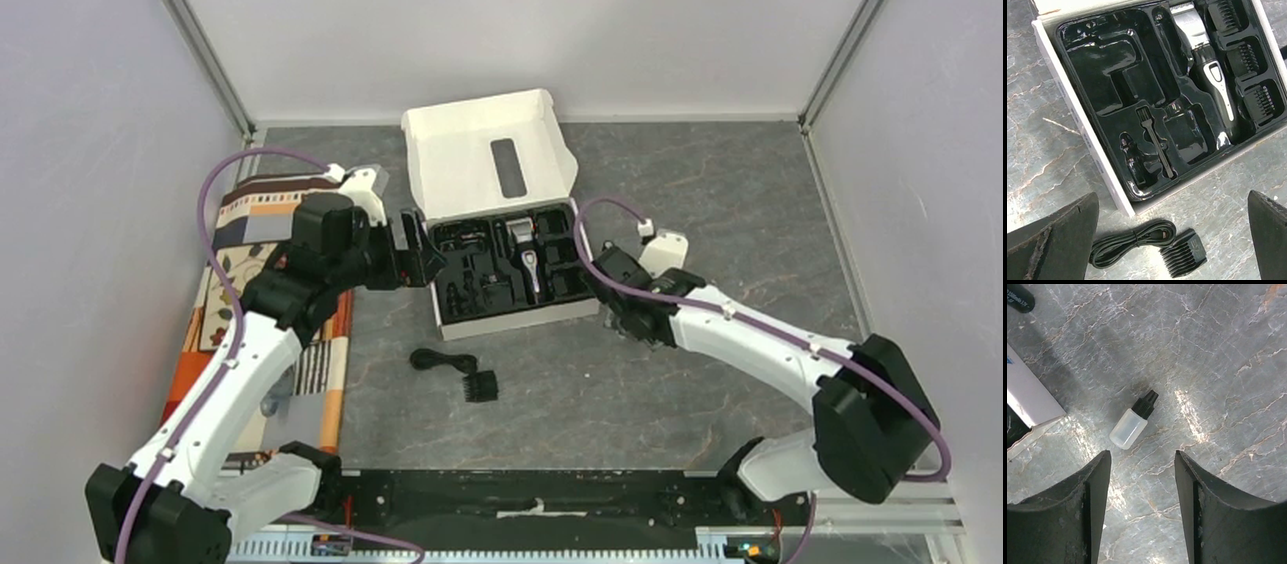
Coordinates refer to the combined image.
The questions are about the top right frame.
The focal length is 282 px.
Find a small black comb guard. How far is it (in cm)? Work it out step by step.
Location: (1185, 254)
Edges: (1166, 265), (1201, 242)
Apparent span = √((1201 - 1166)² + (265 - 242)²) = 42 px
Actual span ≈ 5.4 cm
Depth = focal length × actual span / apparent span = 282 × 5.4 / 42 = 36.3 cm
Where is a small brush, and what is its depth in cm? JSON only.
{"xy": [1156, 143], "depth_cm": 30.3}
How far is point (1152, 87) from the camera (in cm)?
34.1
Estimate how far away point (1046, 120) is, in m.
0.307
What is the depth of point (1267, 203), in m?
0.122
